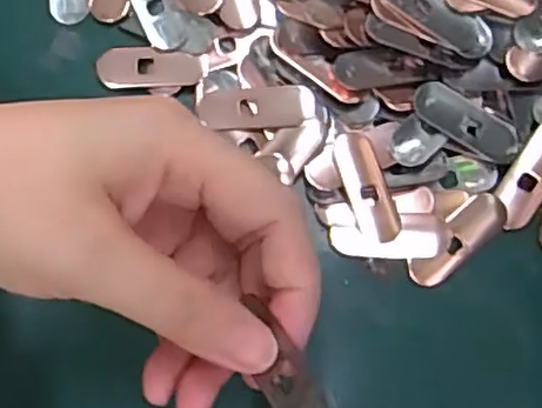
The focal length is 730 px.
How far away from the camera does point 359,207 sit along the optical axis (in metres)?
0.321

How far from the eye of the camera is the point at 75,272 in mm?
175

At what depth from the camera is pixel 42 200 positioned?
0.578 feet

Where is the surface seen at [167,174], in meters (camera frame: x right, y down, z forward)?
(-0.027, -0.008, 0.188)

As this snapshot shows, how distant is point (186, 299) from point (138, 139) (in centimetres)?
4.2

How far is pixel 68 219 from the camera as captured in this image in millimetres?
175

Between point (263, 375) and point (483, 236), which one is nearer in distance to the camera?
point (263, 375)

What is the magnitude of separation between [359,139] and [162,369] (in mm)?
156

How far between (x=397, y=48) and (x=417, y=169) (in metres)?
0.054

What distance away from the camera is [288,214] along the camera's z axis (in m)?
0.190

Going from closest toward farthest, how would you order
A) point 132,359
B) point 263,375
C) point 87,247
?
point 87,247, point 263,375, point 132,359

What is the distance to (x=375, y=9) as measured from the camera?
1.063 ft

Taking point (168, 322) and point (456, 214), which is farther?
point (456, 214)

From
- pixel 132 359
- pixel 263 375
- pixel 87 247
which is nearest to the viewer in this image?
pixel 87 247

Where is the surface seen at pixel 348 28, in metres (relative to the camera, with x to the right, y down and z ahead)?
(0.034, -0.077, 0.322)

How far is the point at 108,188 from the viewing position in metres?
0.182

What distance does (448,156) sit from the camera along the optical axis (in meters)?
0.329

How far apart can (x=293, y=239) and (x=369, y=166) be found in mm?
136

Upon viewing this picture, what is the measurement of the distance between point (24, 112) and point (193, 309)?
0.224 feet

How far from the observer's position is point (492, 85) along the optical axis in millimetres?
328

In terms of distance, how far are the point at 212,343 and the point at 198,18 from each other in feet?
0.606

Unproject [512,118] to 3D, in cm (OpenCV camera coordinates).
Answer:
(10.7, -3.8, 32.8)

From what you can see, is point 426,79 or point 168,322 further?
point 426,79
